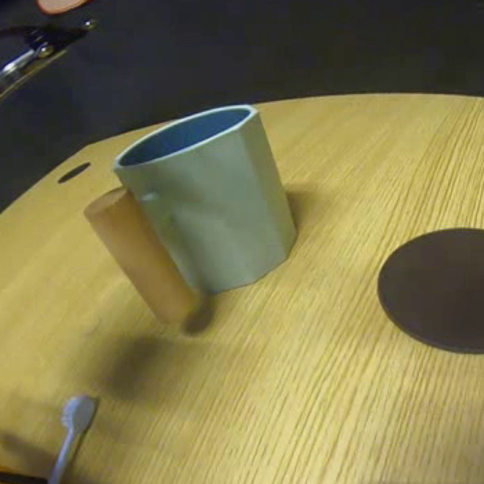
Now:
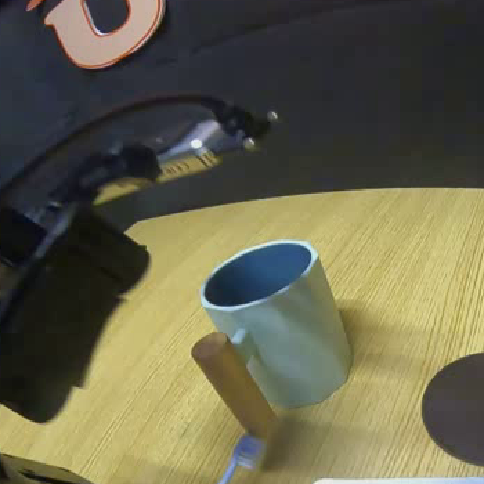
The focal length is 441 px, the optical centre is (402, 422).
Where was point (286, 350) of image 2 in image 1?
[212, 221]
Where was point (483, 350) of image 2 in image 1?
[455, 226]
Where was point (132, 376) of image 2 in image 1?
[55, 282]
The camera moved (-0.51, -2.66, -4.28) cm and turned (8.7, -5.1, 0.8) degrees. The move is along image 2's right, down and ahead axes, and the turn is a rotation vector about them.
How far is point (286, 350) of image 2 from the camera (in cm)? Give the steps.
Same point in image 1: (212, 221)
Lens distortion: too large to triangulate
Estimated depth ≈ 19.7 cm
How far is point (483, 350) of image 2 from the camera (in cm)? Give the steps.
Same point in image 1: (455, 226)
Lens distortion: too large to triangulate
Estimated depth ≈ 23.3 cm
